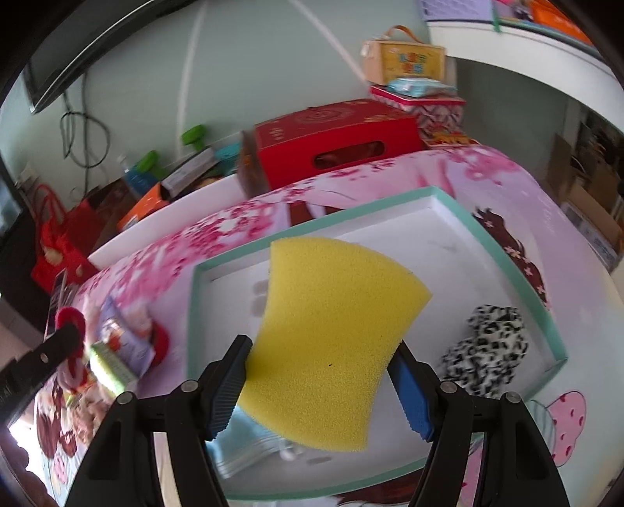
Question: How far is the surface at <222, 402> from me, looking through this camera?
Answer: Roughly 7.6 cm.

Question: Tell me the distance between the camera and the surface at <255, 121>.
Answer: Roughly 54.2 cm.

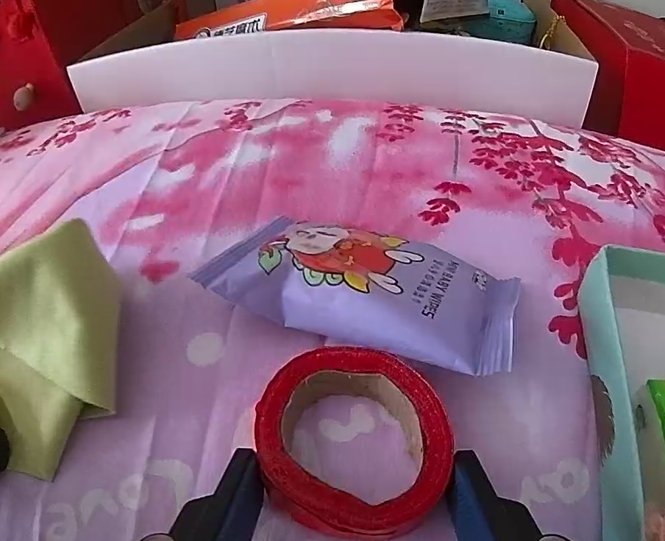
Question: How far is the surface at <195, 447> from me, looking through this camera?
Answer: Roughly 12.8 cm.

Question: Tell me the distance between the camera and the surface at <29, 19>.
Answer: Roughly 27.6 cm.

